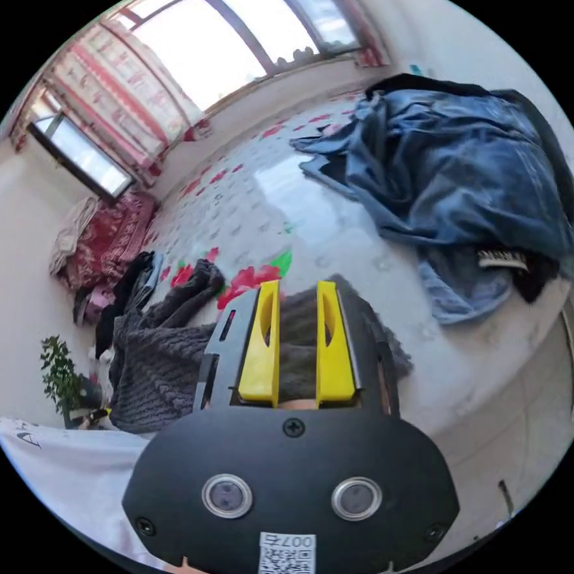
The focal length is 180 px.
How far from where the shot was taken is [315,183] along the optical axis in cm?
49.4

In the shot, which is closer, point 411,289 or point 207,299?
point 411,289

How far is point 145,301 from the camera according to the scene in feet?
2.24

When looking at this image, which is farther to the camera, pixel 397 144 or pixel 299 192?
pixel 299 192

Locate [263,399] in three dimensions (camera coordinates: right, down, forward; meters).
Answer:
(-0.009, 0.041, 0.060)

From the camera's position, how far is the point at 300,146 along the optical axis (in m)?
0.64

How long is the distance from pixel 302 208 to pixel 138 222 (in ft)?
5.11

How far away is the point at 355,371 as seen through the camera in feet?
0.21

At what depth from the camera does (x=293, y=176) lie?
1.866ft

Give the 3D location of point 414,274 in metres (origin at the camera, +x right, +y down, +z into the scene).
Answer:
(0.214, -0.022, 0.263)

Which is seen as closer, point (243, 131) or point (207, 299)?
point (207, 299)

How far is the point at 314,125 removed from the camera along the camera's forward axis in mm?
790

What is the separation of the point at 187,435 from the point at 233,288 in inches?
16.19

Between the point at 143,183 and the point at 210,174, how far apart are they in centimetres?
76.7

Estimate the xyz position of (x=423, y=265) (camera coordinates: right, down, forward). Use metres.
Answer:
(0.215, -0.035, 0.240)

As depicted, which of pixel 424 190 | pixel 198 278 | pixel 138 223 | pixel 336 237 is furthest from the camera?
pixel 138 223

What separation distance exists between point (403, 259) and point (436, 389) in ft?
0.71

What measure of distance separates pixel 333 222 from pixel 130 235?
157.1cm

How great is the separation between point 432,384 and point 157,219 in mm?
1836

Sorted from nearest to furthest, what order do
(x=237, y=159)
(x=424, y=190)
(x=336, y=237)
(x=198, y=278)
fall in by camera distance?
1. (x=424, y=190)
2. (x=336, y=237)
3. (x=198, y=278)
4. (x=237, y=159)

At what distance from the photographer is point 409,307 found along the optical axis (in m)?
0.25

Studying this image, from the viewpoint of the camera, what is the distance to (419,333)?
0.22 meters

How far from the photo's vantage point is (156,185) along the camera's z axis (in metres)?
1.30
